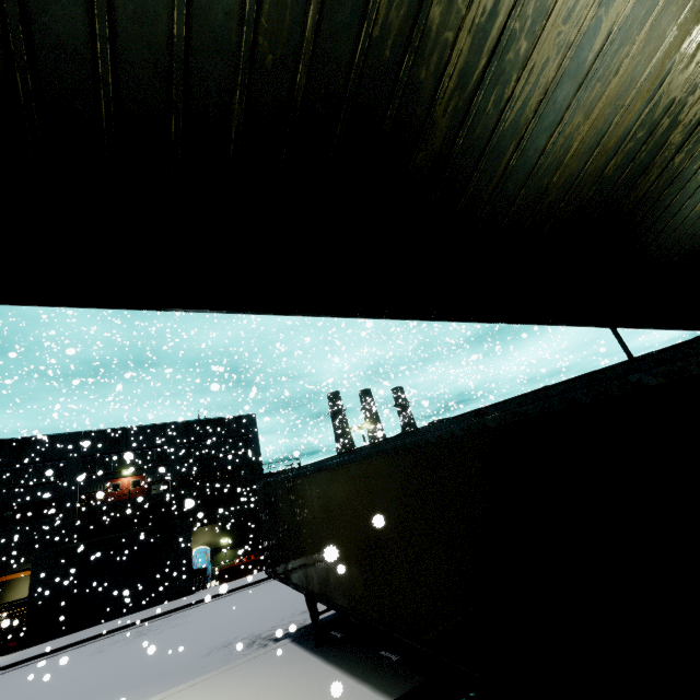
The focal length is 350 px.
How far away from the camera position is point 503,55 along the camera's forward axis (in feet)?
11.8

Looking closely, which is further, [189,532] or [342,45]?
[189,532]

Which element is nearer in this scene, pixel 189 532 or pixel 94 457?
pixel 189 532

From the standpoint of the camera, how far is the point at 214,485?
32469 mm

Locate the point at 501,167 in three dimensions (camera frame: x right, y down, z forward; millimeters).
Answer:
(1939, -2331, 4480)

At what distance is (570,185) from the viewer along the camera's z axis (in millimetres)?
5152

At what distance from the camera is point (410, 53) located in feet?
10.7

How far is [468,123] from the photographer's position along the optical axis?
12.9ft

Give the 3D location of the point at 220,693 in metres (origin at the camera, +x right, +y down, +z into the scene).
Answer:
(-2.65, 7.04, 7.16)

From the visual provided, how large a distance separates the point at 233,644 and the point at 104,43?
579 inches

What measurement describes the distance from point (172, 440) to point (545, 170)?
3860cm

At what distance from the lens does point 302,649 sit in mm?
8406

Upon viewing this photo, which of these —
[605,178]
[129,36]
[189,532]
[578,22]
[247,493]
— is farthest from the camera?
[247,493]

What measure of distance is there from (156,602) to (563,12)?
106 ft

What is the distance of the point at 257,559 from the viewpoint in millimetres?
26906

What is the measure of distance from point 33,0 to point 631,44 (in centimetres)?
577

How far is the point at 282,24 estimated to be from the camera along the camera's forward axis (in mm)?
2789

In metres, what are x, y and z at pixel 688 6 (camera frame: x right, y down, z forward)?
(3.91, -3.98, 4.05)

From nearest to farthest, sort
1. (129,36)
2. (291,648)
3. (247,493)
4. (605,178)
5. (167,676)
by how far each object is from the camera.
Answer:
(129,36), (605,178), (291,648), (167,676), (247,493)

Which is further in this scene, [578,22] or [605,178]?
[605,178]

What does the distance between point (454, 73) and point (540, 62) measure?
3.64ft

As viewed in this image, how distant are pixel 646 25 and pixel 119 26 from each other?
5.44 m

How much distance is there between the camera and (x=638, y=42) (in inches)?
161
